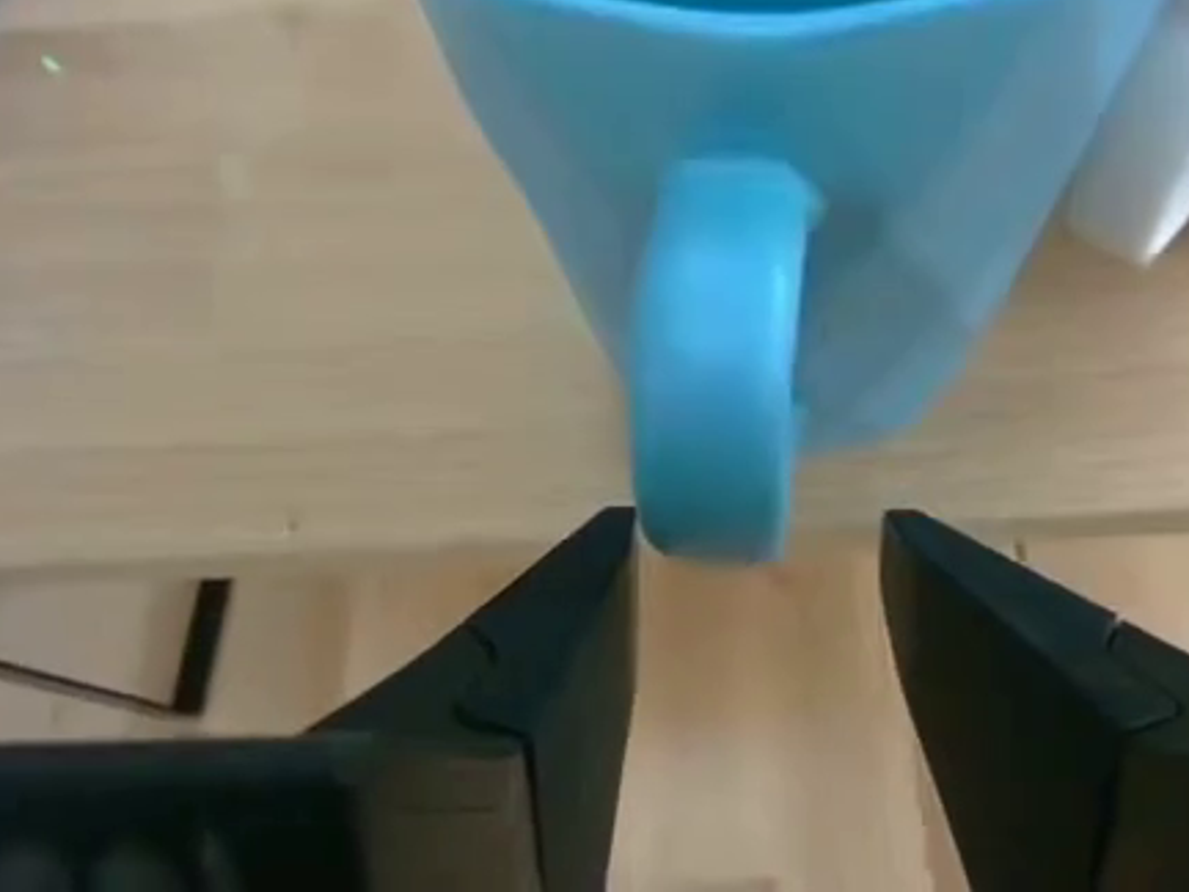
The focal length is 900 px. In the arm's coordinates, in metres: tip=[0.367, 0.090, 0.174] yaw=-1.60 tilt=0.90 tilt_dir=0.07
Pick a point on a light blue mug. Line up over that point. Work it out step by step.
Light blue mug: at (769, 105)
Going straight down, the gripper lands at: (784, 543)
Gap right in the image ≈ 0.002 m
Gap up in the image ≈ 0.018 m
Image right, in the arm's axes = (cos(yaw), sin(yaw)) = (cos(-1.60), sin(-1.60)) = (-0.029, -1.000)
Image up, in the arm's axes = (-sin(yaw), cos(yaw)) = (1.000, -0.029)
Move = gap right × image right + gap up × image up = 0.002 × (-0.029, -1.000) + 0.018 × (1.000, -0.029) = (0.018, -0.003) m
Target = tip + move = (0.367, 0.090) + (0.018, -0.003) = (0.385, 0.087) m
Distance to move = √(0.018² + (-0.003)²) = 0.018 m
Lined up to begin with (within 0.02 m)? 0.018 < 0.02, so yes
